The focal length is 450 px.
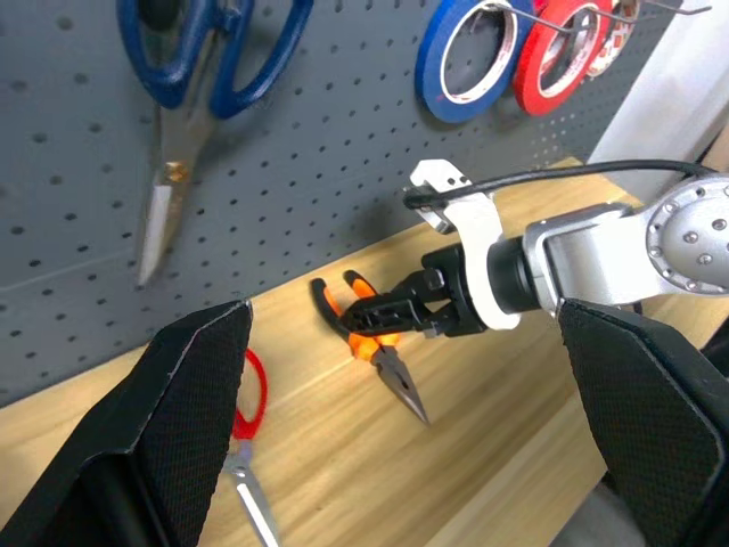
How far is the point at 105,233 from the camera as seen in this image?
0.265 m

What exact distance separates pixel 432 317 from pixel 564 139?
1.384 feet

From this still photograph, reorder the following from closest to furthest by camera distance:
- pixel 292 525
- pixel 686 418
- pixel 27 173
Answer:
pixel 686 418, pixel 27 173, pixel 292 525

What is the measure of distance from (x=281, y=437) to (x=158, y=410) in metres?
0.275

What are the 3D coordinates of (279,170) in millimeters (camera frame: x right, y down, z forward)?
(-60, -75, 321)

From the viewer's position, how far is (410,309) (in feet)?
1.028

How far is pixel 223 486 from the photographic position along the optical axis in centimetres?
29.1

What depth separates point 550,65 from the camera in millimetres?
414

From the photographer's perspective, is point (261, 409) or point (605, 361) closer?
point (605, 361)

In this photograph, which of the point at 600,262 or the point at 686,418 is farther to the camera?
the point at 600,262

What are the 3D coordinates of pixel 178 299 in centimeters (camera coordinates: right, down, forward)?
(-14.2, 1.9, 34.4)

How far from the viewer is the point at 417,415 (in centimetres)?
34.7

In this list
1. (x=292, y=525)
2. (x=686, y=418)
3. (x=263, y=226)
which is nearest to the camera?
(x=686, y=418)

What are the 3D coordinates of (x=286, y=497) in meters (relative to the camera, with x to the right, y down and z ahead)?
(-0.050, 0.148, 0.294)

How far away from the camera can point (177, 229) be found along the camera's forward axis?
29.6 cm

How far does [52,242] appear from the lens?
0.249 meters

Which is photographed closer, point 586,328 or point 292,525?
point 586,328

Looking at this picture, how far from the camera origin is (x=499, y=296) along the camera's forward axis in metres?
0.285

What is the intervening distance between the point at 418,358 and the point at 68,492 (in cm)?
34.4

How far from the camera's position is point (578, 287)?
254 millimetres

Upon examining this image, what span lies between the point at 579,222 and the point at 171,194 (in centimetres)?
23.6

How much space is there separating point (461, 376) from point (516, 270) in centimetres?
14.0

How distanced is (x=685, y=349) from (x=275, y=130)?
0.891ft
